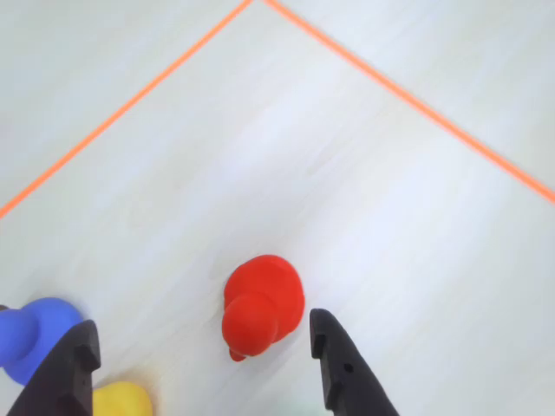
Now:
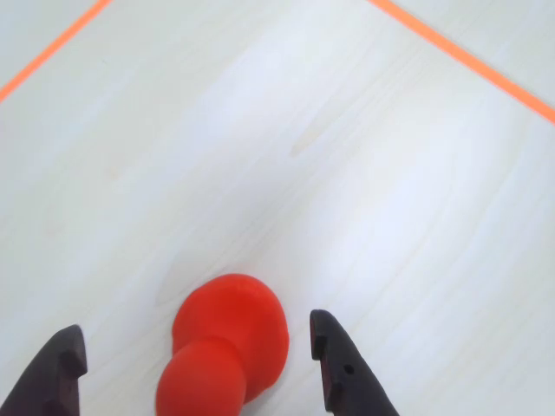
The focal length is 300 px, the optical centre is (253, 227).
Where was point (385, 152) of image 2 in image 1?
[371, 194]
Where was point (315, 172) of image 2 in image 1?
[317, 208]
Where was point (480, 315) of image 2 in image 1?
[442, 319]
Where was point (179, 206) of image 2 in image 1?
[212, 232]
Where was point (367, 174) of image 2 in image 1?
[357, 210]
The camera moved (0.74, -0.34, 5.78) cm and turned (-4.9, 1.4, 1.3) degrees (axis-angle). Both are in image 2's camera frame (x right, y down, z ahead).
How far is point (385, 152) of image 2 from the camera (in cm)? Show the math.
In image 1: (371, 194)
Lens distortion: small
Corrected for the turn = (371, 194) rotated by (4.9, -1.4, -1.3) degrees = (363, 166)
Parallax in x = 363 - 385 = -22 px
Pixels from centre = 363 - 253 = 110 px
Depth = (focal length * move right - pixels from centre * move ahead) / parallax = (300 * 0.74 - 110 * 5.78) / (-22) = (222 - 635.8) / (-22) = -413.8 / (-22) = 18.8 cm
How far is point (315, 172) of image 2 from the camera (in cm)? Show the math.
In image 1: (317, 208)
Lens distortion: small
Corrected for the turn = (317, 208) rotated by (4.9, -1.4, -1.3) degrees = (309, 181)
Parallax in y = 181 - 172 = 9 px, too small to triangulate
Depth: about 19.6 cm
